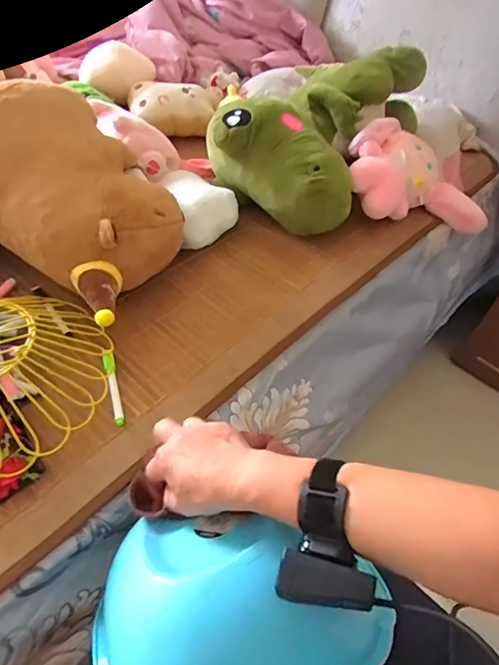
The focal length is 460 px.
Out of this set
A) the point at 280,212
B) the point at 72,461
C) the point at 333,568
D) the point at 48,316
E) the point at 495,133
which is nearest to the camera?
the point at 333,568

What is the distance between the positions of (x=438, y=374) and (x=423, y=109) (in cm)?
69.3

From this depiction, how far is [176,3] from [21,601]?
136.0 centimetres

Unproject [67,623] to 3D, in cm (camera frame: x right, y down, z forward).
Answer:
(-19.0, 30.4, 48.1)

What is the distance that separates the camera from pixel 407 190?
2.761 feet

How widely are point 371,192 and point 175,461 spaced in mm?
610

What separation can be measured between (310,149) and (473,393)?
2.896 feet

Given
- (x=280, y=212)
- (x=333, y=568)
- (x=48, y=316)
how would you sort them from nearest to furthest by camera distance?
1. (x=333, y=568)
2. (x=48, y=316)
3. (x=280, y=212)

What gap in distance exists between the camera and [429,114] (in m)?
1.021

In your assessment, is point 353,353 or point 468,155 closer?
point 353,353

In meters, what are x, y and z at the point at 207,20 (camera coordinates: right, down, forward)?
(-0.112, -0.823, 1.217)

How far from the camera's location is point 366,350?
807 mm

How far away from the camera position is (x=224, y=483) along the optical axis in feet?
1.252

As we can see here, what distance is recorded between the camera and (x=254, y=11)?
115.1 cm

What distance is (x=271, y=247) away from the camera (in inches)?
30.37

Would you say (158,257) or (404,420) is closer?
(158,257)

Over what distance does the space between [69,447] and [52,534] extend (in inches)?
3.78

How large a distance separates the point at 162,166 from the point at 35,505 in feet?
1.909

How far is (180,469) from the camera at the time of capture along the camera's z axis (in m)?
0.404

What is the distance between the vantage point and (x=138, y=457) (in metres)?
0.521

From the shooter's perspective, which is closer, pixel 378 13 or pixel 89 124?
pixel 89 124

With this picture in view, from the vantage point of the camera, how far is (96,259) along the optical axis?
0.584 m

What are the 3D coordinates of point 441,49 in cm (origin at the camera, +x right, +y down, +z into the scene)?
(43.1, -63.8, 103.8)
